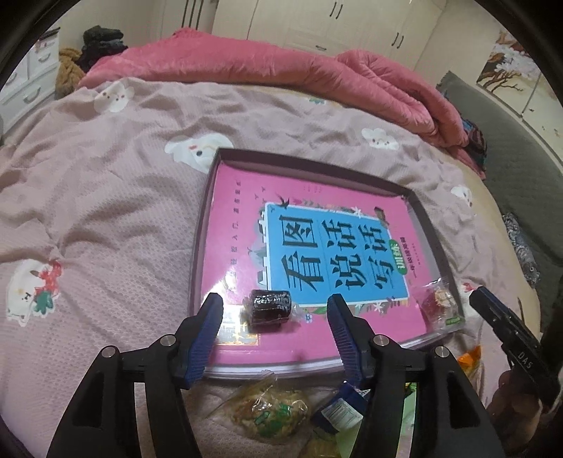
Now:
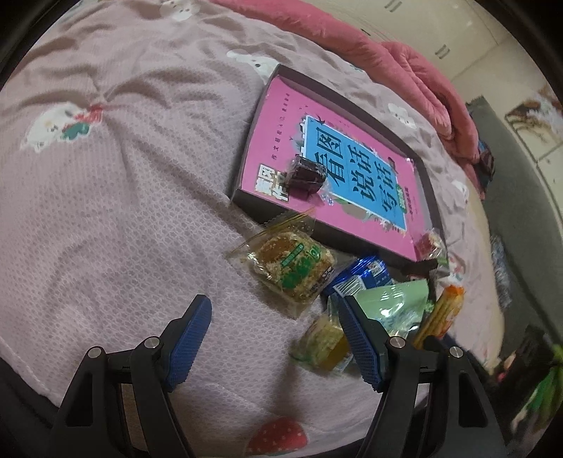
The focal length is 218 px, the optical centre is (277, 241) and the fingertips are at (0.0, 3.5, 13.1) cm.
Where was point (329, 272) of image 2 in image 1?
[305, 419]
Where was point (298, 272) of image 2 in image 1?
[272, 429]
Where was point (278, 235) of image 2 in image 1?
[245, 399]
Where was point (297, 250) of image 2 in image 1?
[264, 415]
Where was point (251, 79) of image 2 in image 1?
[188, 187]
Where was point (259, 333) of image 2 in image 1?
out of view
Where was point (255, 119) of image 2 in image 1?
[202, 244]
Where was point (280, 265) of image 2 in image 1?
[254, 423]
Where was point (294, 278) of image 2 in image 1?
[270, 432]
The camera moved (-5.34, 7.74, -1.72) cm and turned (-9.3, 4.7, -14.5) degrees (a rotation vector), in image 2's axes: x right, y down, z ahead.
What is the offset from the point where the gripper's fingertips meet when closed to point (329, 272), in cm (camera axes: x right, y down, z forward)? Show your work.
In image 1: (305, 419)
Lens distortion: too large to triangulate
Estimated depth ≈ 14.2 cm
Right of the camera = (x - centre x) * depth / focal length = (329 - 277) * 14.2 / 218 = 3.4 cm
Down from the camera = (y - centre y) * depth / focal length = (272 - 241) * 14.2 / 218 = 2.0 cm
From the fingertips = (right, down, depth) - fingertips = (3.4, 2.0, 14.2) - (0.0, 3.5, 13.1) = (3.4, -1.5, 1.1) cm
Between the fingers? maybe
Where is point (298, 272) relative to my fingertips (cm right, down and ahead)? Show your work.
In image 1: (272, 429)
Lens distortion: too large to triangulate
Estimated depth ≈ 13.7 cm
Right of the camera = (x - centre x) * depth / focal length = (298 - 277) * 13.7 / 218 = 1.3 cm
Down from the camera = (y - centre y) * depth / focal length = (272 - 241) * 13.7 / 218 = 1.9 cm
From the fingertips = (right, down, depth) - fingertips = (1.3, 1.9, 13.7) - (0.0, 3.5, 13.1) = (1.3, -1.6, 0.6) cm
Between the fingers? maybe
